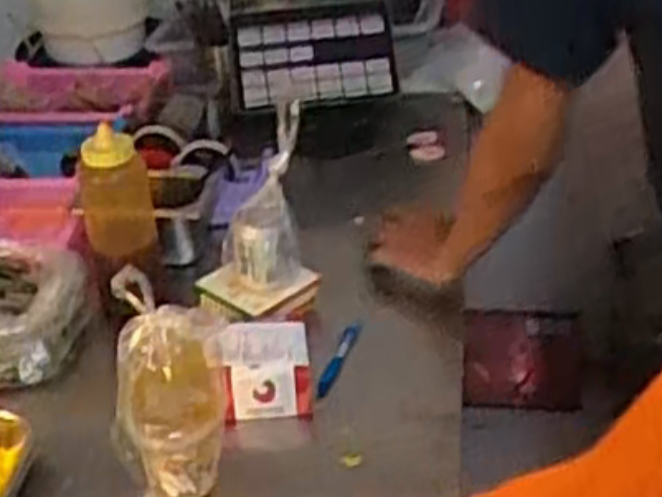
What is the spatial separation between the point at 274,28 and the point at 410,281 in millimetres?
463

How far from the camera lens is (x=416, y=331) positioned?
1.221 m

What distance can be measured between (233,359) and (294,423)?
9.2cm

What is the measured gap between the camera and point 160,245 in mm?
1324

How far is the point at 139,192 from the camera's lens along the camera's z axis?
49.66 inches

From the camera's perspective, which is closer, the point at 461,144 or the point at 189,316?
the point at 189,316

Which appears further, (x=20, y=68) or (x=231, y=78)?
(x=20, y=68)

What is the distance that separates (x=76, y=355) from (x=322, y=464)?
12.55 inches

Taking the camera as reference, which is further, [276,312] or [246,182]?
[246,182]

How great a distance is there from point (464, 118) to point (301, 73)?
251mm

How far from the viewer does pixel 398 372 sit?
1.166 meters

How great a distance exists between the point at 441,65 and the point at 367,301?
48.0 cm

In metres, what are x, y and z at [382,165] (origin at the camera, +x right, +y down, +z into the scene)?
(0.070, -0.113, 1.528)

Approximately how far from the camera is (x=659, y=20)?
954mm

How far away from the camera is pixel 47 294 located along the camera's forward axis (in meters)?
1.179

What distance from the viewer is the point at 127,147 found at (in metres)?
1.225

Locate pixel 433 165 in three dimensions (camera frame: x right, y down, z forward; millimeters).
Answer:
(142, -115, 1545)

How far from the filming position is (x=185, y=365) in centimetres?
93.1

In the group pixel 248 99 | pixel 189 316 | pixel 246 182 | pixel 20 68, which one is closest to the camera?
pixel 189 316

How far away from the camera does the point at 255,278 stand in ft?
3.950

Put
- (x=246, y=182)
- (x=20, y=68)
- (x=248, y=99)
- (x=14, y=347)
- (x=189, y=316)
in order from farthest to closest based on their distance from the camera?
(x=20, y=68) > (x=248, y=99) > (x=246, y=182) > (x=14, y=347) > (x=189, y=316)

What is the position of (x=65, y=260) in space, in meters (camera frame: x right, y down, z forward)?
(-0.301, 0.013, 1.247)

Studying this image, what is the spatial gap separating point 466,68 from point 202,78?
384 millimetres
